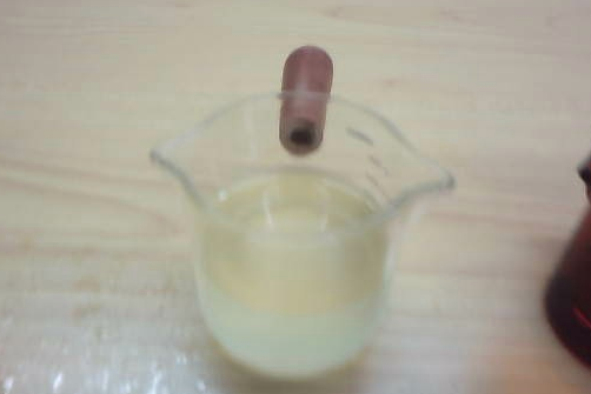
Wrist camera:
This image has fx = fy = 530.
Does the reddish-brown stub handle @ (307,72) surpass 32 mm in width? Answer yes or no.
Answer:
No
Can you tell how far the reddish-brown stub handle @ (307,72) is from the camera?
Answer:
I'd estimate 18.8 cm.
